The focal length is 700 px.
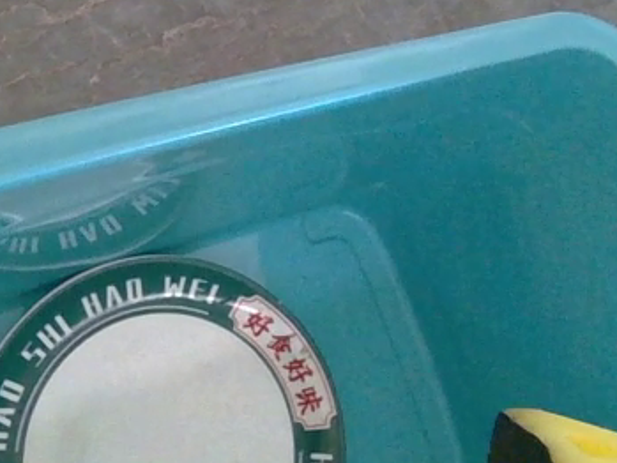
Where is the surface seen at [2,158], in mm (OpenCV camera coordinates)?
(-74, -18, 160)

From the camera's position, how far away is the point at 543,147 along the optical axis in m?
0.299

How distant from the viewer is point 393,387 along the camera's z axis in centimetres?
40.0

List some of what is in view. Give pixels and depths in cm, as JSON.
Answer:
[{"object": "teal-blue rectangular plastic bin", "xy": [106, 136], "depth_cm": 17.2}, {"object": "matching plate", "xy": [159, 455], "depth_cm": 32.5}]

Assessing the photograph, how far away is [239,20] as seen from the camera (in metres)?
0.411

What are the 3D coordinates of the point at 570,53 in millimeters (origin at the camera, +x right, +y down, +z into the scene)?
(93, -64, 257)

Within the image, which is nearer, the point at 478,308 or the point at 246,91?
the point at 246,91

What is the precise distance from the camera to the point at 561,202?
1.000ft

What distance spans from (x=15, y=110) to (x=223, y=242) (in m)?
0.129

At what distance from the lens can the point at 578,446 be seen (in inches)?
3.32

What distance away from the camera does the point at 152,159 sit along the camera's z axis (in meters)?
0.188

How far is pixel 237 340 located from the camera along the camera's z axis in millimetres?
352

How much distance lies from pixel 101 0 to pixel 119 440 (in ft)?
0.773

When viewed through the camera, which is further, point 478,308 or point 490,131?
point 478,308

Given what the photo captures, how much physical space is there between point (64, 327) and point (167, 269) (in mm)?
56

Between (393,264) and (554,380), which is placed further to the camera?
(393,264)

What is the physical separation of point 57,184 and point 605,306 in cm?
23.3

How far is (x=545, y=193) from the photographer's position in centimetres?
30.9
